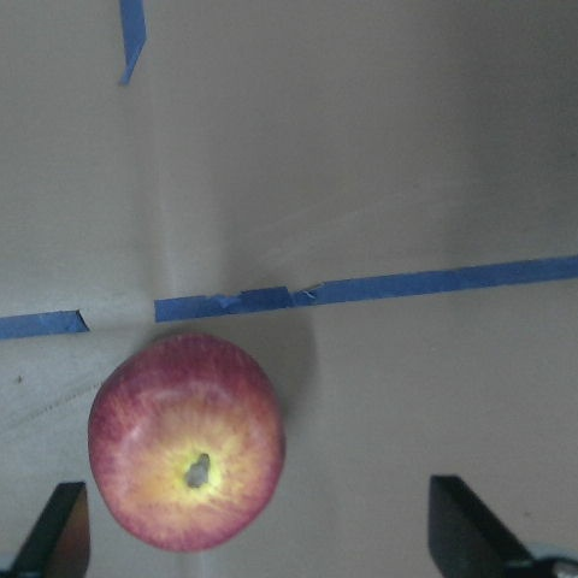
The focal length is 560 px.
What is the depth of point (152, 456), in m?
0.19
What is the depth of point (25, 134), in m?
0.24
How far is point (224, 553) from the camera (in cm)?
25.7
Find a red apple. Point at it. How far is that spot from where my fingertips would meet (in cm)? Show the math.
Where the fingertips would meet: at (254, 490), depth ≈ 16.0 cm
Red apple: at (188, 440), depth ≈ 19.0 cm
Ahead = object depth − fingertip depth = 19.0 − 16.0 = 3.0 cm
Right of the fingertips ≈ -2.0 cm
Down from the fingertips ≈ -0.6 cm
Total distance = √(ahead² + right² + down²) = √(3.0² + (-2.0)² + (-0.6)²) = 3.7 cm
